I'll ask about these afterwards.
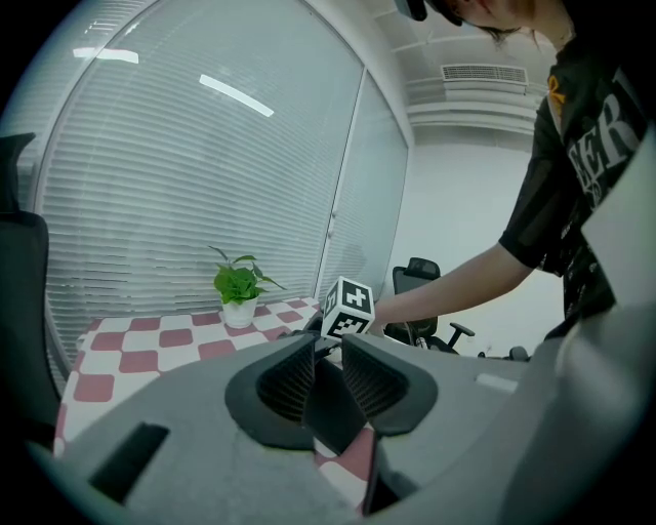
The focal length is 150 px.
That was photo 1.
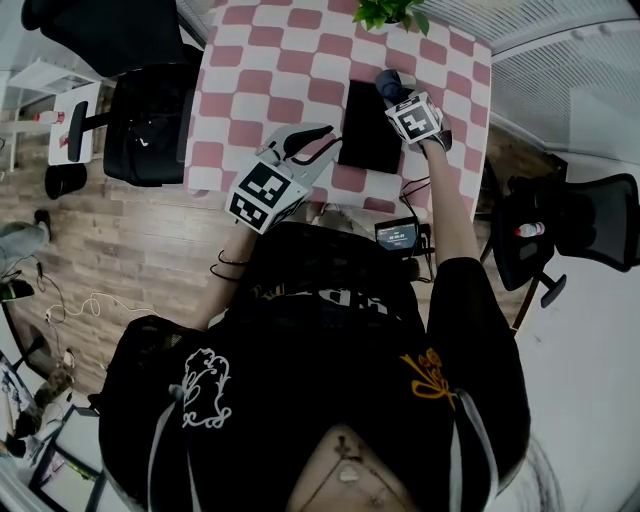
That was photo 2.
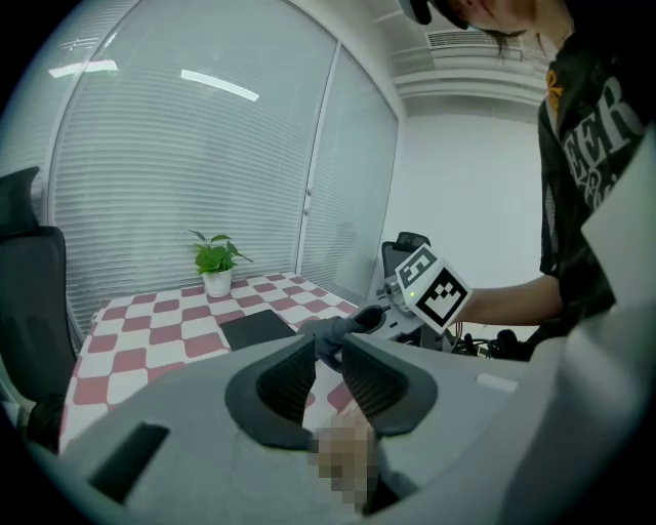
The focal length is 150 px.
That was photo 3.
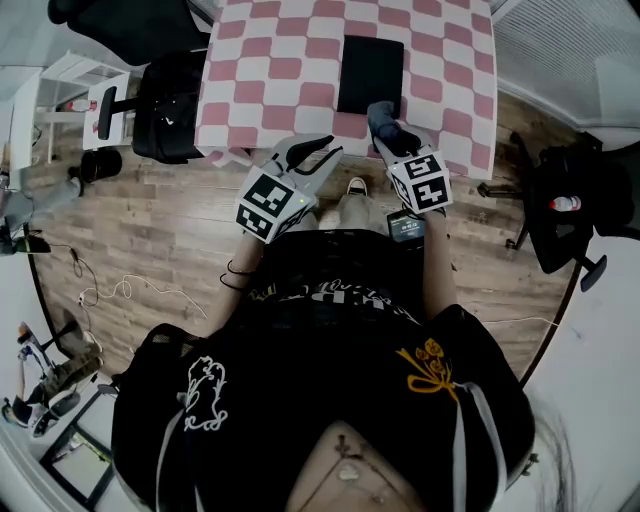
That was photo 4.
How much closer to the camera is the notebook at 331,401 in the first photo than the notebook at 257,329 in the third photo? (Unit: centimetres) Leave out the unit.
11.4
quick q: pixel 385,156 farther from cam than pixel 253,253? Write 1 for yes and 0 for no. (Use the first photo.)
1
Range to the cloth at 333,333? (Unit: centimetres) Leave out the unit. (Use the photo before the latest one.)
19.6
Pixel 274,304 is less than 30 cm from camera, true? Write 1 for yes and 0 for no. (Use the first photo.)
0
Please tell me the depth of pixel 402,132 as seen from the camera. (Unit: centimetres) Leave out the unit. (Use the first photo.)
128.1
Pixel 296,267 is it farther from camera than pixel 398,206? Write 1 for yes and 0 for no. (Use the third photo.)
0
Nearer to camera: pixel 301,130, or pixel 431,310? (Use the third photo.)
pixel 431,310
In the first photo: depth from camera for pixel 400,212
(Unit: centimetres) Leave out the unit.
161.4
